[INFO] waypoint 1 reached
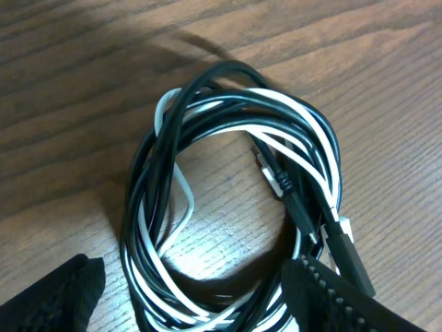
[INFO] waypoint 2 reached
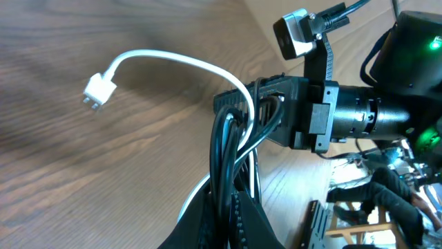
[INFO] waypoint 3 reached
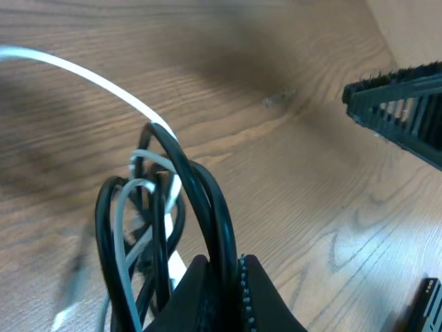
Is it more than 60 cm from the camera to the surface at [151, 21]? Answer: No.
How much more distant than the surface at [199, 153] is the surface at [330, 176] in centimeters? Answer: About 13 cm.
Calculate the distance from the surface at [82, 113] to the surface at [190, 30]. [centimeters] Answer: Approximately 19 cm.
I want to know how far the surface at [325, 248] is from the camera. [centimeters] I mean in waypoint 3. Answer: 43 cm.
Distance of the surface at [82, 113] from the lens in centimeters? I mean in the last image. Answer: 29 cm or so.
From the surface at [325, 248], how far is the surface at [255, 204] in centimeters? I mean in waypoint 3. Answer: I get 14 cm.
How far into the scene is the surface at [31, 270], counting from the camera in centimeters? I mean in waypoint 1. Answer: It's roughly 12 cm from the lens.
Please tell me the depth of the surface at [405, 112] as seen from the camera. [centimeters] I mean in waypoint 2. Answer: That's 22 cm.
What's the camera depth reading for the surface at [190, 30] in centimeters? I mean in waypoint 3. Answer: Its depth is about 40 cm.
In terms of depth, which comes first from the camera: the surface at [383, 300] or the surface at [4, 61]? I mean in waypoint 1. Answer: The surface at [4, 61] is the nearer one.
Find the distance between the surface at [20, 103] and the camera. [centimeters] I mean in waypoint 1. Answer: Looks like 12 cm.
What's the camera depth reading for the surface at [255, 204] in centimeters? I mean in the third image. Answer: That's 38 cm.
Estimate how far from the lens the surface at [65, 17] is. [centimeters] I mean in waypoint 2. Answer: Looks like 34 cm.
